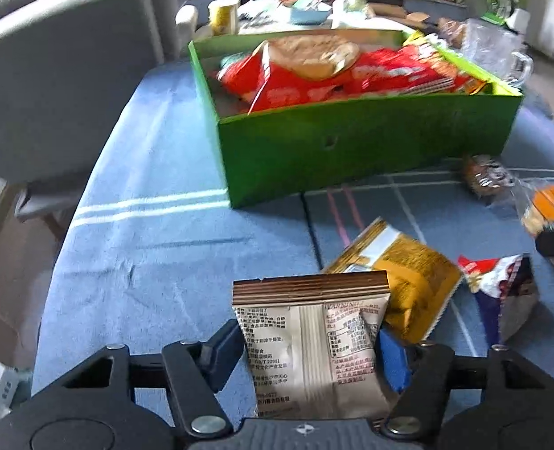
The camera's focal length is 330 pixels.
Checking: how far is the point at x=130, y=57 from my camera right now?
0.485 m
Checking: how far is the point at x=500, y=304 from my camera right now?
0.131 m
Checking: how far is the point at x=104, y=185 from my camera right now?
0.254 m
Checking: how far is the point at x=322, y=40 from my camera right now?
0.228 m
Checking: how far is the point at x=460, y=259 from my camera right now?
0.188 m
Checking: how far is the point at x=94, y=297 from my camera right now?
0.179 m
